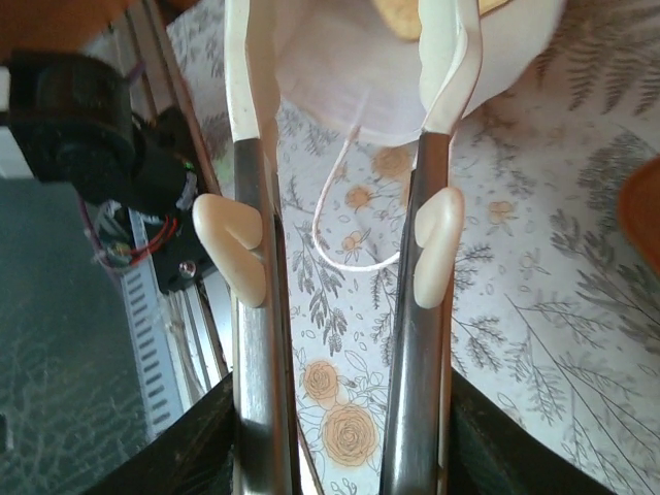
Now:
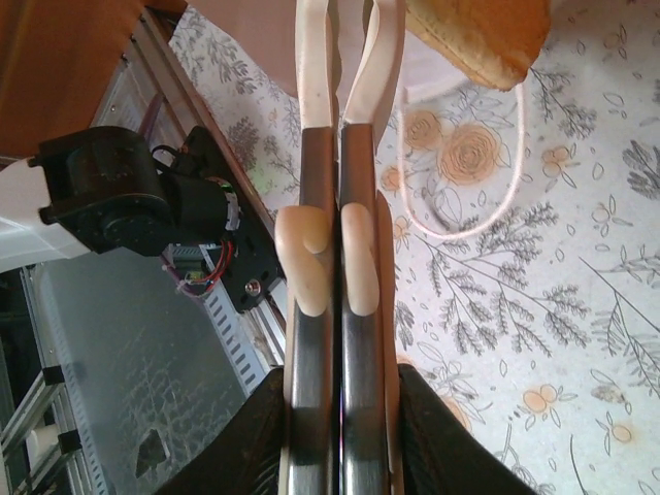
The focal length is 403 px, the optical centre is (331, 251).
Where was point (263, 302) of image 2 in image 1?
[192, 287]
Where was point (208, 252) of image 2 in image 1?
[146, 225]
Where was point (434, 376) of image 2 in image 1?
[354, 385]
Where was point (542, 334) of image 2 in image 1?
[463, 356]
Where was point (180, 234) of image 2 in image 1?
[129, 194]
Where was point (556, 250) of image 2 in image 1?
[487, 284]
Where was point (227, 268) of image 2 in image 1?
[164, 244]
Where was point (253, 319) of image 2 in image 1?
[175, 302]
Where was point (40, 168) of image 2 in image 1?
[7, 71]
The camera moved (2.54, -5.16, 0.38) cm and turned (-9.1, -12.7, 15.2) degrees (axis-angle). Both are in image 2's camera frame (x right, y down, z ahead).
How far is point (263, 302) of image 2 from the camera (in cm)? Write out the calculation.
In image 1: (192, 287)
Lens distortion: small
Without the rotation = (192, 287) rotated by (9.1, 12.7, -15.2) degrees = (291, 245)
Shift in y = 245 − 302 = -57 px
Pixels from centre = 245 − 251 = -6 px
Depth = (focal length × move down − pixels from centre × move ahead) ÷ shift = (403 × (-5.16) − (-6) × 0.38) ÷ (-57) = (-2079.48 − (-2.28)) ÷ (-57) = -2077.2 ÷ (-57) = 36.4 cm
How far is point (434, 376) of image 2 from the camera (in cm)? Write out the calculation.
In image 1: (354, 385)
Lens distortion: small
Without the rotation = (354, 385) rotated by (9.1, 12.7, -15.2) degrees = (470, 299)
Shift in y = 299 − 376 = -77 px
Pixels from centre = 299 − 251 = 48 px
Depth = (focal length × move down − pixels from centre × move ahead) ÷ shift = (403 × (-5.16) − 48 × 0.38) ÷ (-77) = (-2079.48 − 18.24) ÷ (-77) = -2097.72 ÷ (-77) = 27.2 cm
